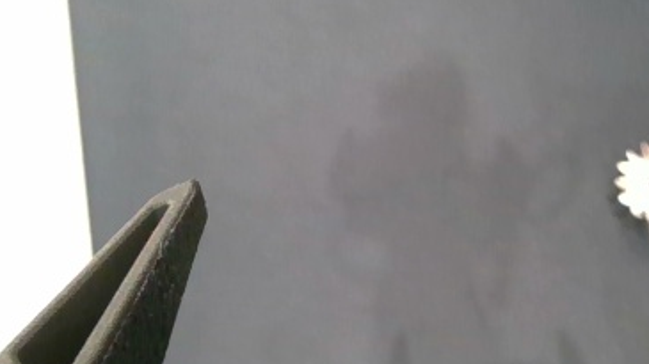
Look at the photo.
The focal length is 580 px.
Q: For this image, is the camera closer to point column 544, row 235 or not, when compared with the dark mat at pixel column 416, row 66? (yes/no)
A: yes
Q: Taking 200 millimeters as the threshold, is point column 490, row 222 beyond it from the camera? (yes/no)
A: yes
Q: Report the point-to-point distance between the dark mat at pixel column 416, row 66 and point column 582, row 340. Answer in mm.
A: about 222 millimeters
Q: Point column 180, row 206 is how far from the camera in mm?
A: about 112 millimeters
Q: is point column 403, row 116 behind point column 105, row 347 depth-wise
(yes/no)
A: yes
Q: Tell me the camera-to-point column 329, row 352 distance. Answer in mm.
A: about 387 millimeters
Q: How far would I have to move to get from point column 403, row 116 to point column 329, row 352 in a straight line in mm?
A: about 174 millimeters
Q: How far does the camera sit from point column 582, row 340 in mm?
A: about 341 millimeters
